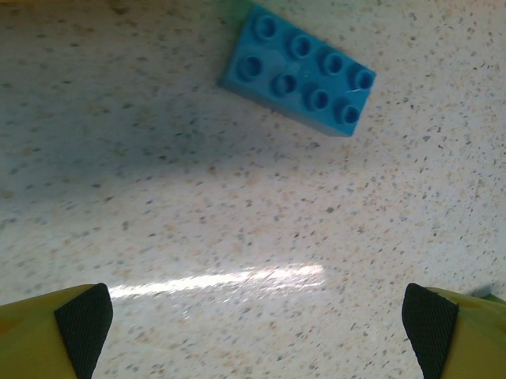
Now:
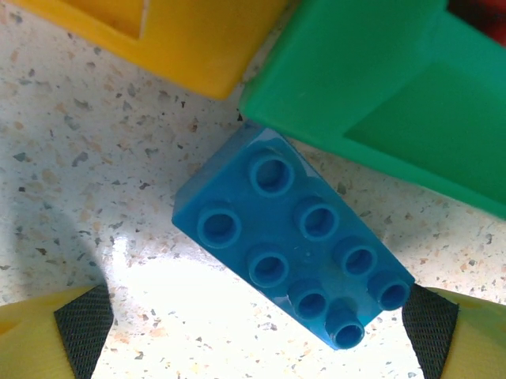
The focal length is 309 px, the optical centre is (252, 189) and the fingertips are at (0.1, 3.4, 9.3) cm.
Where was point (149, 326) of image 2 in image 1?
[244, 179]
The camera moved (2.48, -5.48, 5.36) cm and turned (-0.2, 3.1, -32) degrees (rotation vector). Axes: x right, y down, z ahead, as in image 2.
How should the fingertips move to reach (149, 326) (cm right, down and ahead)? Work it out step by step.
Match in image 1: (244, 179)
Lens distortion: small
Corrected for the turn = (244, 179) rotated by (0.2, -3.1, 32) degrees = (235, 171)
Disparity in y = 171 - 326 = -155 px
Pixels from centre = 171 - 189 = -18 px
Depth = (focal length * move down - pixels from centre * move ahead) / disparity = (309 * (-5.48) - (-18) * 5.36) / (-155) = (-1693.32 - (-96.48)) / (-155) = -1596.84 / (-155) = 10.3 cm
Right of the camera = (x - centre x) * depth / focal length = (149 - 252) * 10.3 / 309 = -3.4 cm
Down from the camera = (y - centre y) * depth / focal length = (326 - 189) * 10.3 / 309 = 4.6 cm
Offset = (right, down, depth) - fingertips = (-3.4, 4.6, 10.3) - (0.1, 3.4, 9.3) = (-3.5, 1.2, 1.0) cm
Would closing now pinch that exact spot? maybe
